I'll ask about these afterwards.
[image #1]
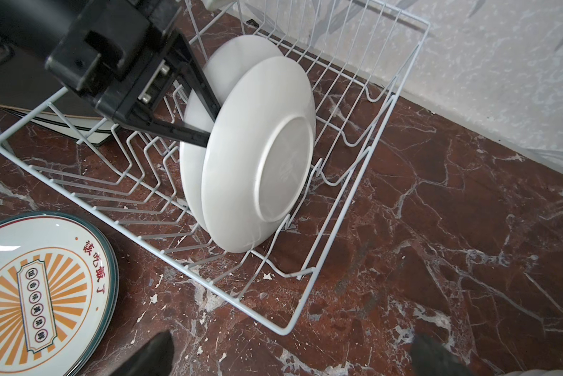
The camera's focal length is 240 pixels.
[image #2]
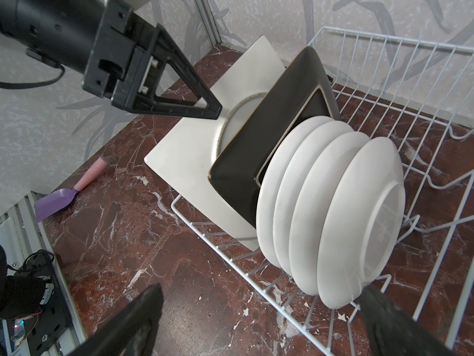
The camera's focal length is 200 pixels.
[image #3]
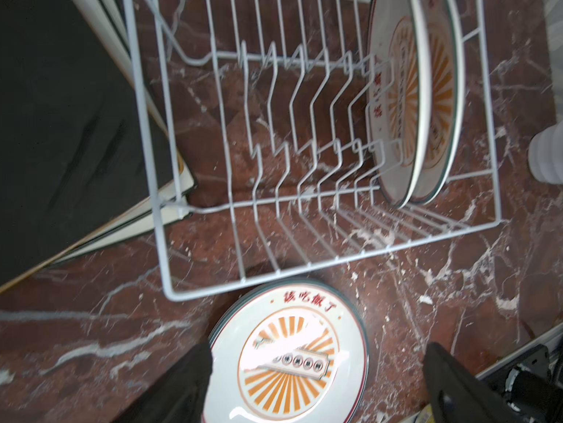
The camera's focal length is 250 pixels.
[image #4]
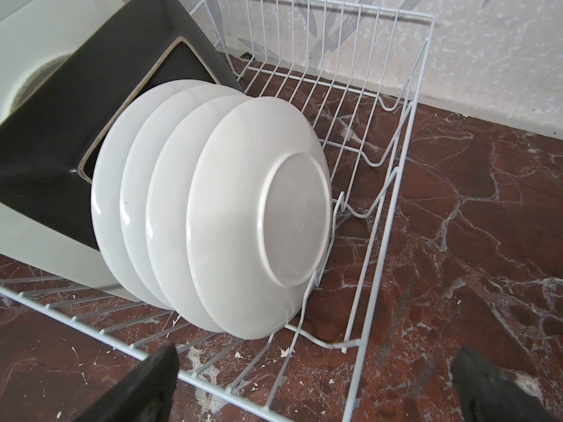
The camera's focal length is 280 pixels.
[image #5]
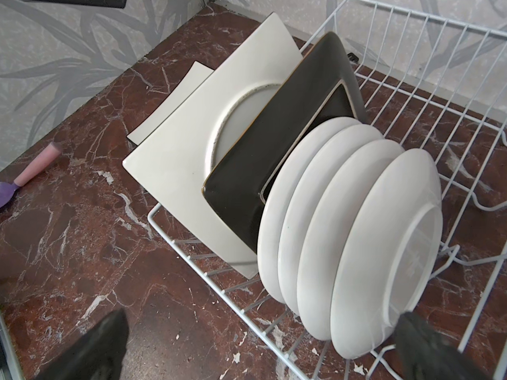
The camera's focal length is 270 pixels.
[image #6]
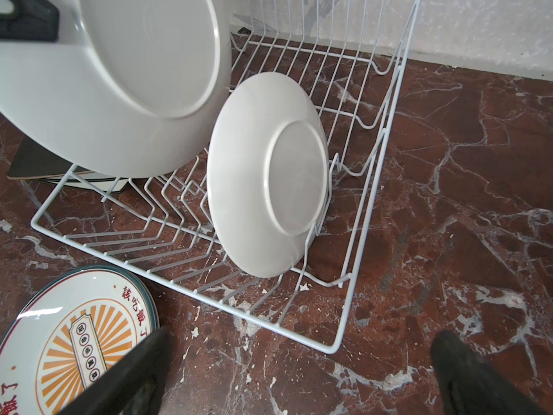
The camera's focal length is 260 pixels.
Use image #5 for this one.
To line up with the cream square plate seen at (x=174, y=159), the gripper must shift left.
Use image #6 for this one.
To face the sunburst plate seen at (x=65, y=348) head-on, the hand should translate 27.9 centimeters left and 21.8 centimeters down.
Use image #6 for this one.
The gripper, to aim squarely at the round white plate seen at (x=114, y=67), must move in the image up.
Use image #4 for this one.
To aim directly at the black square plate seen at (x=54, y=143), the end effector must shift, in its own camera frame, up.
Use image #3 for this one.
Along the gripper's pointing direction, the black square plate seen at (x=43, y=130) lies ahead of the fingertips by 14.8 centimeters.
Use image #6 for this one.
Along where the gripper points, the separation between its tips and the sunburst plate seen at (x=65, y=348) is 14.7 centimeters.
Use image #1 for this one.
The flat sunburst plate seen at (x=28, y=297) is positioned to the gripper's left.
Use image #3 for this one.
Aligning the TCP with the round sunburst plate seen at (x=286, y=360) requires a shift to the left.
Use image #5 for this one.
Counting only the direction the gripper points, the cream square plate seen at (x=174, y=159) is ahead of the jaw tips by 15.8 centimeters.
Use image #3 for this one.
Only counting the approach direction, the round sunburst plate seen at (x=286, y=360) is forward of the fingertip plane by 13.1 centimeters.
